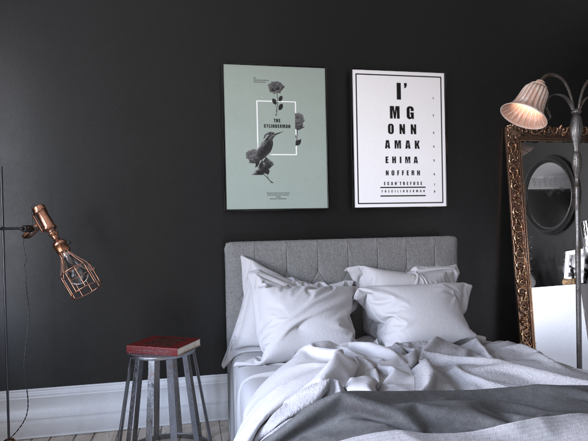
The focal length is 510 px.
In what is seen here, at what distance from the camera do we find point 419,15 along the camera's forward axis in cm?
402

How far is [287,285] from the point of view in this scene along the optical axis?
341cm

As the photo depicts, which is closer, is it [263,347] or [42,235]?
[263,347]

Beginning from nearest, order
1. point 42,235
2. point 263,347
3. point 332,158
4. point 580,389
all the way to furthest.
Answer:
point 580,389
point 263,347
point 42,235
point 332,158

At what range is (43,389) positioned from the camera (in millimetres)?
3494

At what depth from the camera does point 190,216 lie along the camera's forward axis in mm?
3686

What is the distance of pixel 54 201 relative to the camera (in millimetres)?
3503

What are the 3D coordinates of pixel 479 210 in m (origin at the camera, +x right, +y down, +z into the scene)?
(1.51, -0.16, 4.14)

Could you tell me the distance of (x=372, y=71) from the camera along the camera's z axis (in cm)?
389

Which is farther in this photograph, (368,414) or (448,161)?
(448,161)

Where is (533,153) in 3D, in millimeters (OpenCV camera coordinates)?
(1970, -638, 4184)

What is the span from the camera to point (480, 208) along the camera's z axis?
13.6ft

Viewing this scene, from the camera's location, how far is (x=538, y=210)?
4.15m

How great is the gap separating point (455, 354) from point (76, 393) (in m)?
2.54

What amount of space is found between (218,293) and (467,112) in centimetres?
244

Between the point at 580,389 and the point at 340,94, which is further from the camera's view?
the point at 340,94

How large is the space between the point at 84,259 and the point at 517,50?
3.75 meters

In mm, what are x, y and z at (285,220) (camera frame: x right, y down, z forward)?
(-63, -79, 3823)

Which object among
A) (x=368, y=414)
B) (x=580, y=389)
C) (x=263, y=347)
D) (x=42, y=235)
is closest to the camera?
(x=368, y=414)

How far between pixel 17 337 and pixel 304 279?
200 centimetres

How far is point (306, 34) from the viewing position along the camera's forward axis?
3.84 metres

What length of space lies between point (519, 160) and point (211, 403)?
3.06 meters

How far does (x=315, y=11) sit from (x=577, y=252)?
258 cm
